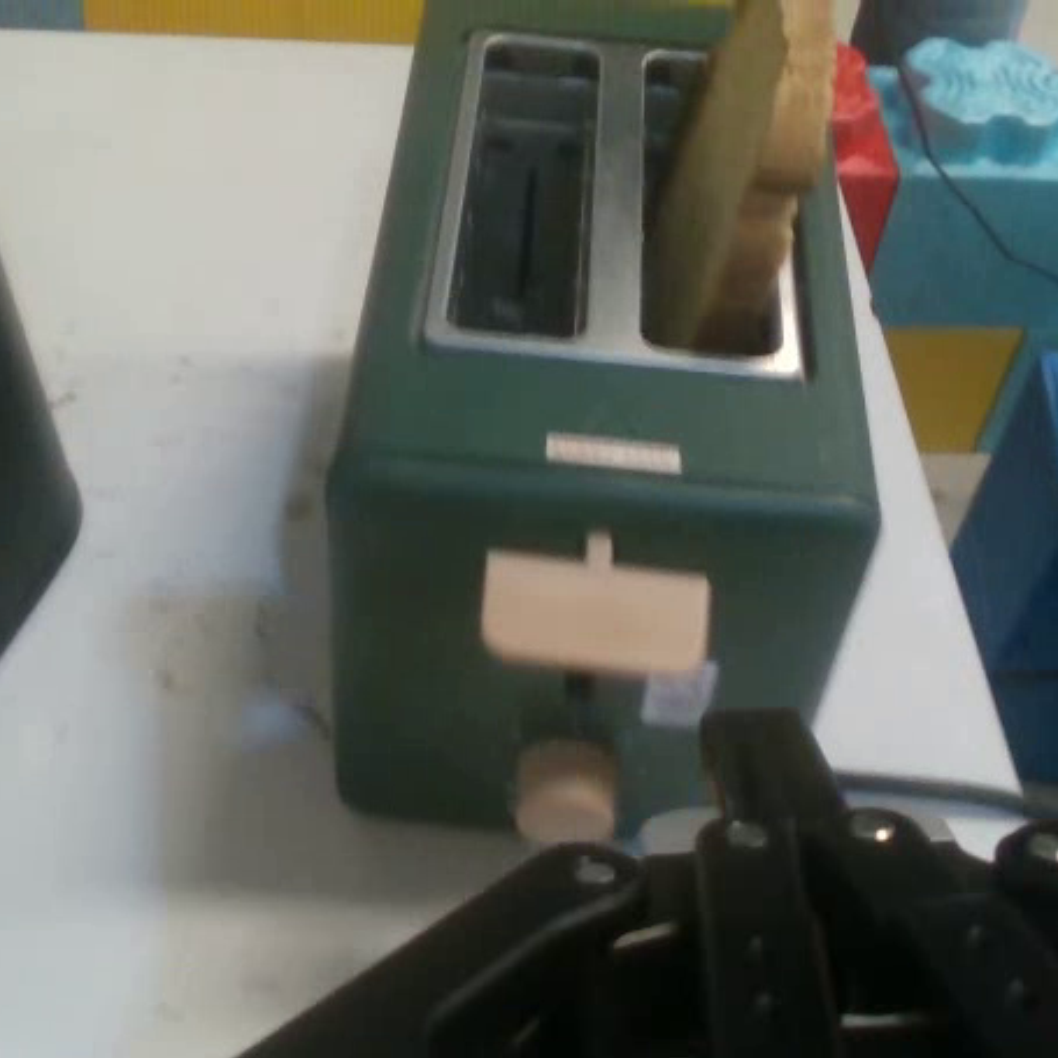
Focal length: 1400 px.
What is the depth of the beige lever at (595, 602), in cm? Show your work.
True size ~ 4.9 cm
Edge pixels: (483, 591), (708, 614)
Size in pixels = sqrt((708 - 483)**2 + (614 - 591)**2) = 226 px
Distance = focal length * true size / size in pixels = 1400 * 4.9 / 226 = 30.4 cm
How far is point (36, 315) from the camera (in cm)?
57.3
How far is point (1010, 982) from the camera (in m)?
0.11
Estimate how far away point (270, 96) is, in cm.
68.7
